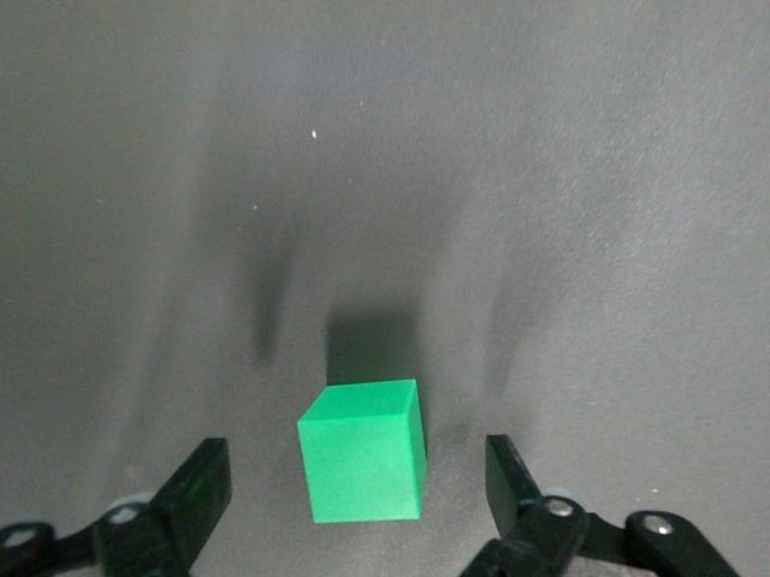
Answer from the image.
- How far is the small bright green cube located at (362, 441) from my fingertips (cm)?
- 2.4 cm
